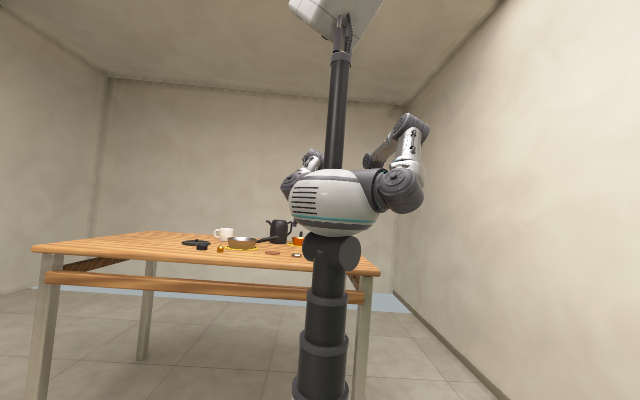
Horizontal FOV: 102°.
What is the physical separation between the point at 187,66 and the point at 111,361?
120.60 inches

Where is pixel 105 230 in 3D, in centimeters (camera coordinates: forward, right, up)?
(354.3, -291.2, -41.4)

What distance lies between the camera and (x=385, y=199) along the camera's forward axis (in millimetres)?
607

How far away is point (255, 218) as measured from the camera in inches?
143.04

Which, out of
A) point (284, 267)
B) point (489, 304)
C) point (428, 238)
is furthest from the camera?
point (428, 238)

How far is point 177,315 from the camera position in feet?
7.99

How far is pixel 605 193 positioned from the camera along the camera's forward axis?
3.698 ft

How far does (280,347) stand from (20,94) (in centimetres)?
347.9

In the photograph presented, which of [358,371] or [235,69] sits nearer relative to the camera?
[358,371]

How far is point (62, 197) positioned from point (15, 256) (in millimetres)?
754

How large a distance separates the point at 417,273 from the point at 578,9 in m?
2.42

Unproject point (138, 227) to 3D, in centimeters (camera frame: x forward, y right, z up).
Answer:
(356.3, -247.8, -37.5)

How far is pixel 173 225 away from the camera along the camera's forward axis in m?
3.58

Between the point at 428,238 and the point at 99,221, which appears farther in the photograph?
the point at 99,221

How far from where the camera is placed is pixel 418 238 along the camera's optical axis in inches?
117.29

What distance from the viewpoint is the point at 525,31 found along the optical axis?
1.65m

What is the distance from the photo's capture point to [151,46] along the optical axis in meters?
2.81

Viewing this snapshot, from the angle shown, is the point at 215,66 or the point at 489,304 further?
the point at 215,66

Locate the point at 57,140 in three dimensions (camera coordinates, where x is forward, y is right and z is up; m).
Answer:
(2.984, -3.001, 0.680)

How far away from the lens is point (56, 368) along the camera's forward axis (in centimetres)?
157.8

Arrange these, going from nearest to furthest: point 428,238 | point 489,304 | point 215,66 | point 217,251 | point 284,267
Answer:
point 284,267
point 217,251
point 489,304
point 428,238
point 215,66

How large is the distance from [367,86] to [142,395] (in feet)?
11.50

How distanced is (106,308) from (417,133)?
312.1 centimetres
